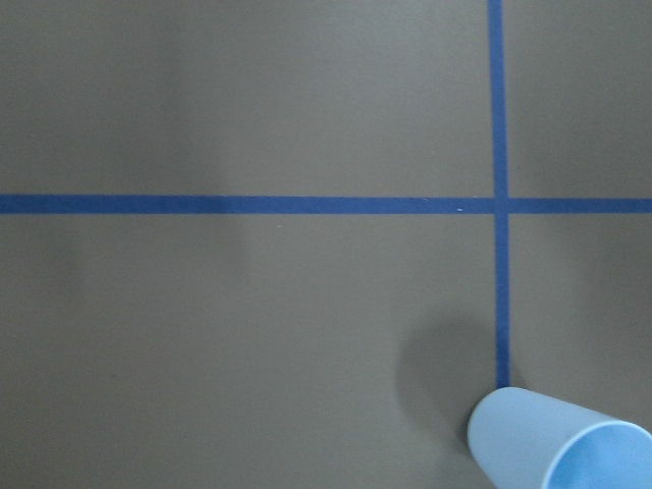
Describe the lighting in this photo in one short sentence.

The lighting is dim, with soft shadows on the grey surface.

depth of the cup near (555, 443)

~9.0 inches

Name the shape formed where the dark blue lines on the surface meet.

A cross

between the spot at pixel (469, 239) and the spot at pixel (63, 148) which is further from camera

the spot at pixel (469, 239)

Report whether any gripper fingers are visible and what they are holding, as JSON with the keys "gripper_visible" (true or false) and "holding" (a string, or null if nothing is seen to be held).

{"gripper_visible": false, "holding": null}

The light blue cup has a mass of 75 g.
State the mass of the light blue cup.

75 g

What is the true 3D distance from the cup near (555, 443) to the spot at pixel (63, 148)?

~11.4 inches

